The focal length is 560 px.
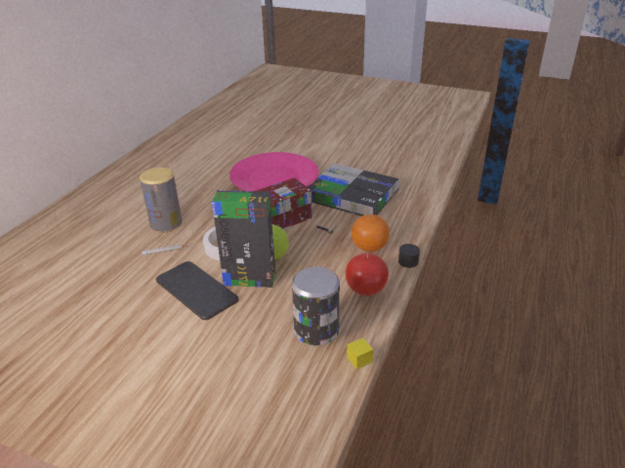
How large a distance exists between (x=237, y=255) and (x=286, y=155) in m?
0.50

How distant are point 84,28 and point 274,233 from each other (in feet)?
2.18

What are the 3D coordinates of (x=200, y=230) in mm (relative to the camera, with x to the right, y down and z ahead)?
(-233, -7, 1183)

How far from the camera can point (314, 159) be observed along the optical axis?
1.44m

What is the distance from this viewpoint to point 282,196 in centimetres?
115.1

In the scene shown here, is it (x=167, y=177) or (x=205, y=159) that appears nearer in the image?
(x=167, y=177)

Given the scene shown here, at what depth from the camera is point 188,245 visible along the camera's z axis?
114.1cm

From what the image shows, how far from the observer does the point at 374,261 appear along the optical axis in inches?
38.19

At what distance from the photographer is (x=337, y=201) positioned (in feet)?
4.03

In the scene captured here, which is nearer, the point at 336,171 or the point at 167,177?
the point at 167,177

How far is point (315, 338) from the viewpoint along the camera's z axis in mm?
890

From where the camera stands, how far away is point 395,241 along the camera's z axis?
1.14 metres

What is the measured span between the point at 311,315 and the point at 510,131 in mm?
1731

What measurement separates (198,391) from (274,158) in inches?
28.68

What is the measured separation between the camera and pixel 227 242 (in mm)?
975

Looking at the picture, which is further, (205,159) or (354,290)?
(205,159)

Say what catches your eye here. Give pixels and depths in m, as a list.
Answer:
- can (315,305): 0.850 m
- cylinder (408,255): 1.050 m
- box (244,238): 0.968 m

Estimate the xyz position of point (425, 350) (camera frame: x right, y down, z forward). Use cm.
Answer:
(35.9, 37.1, 177.7)
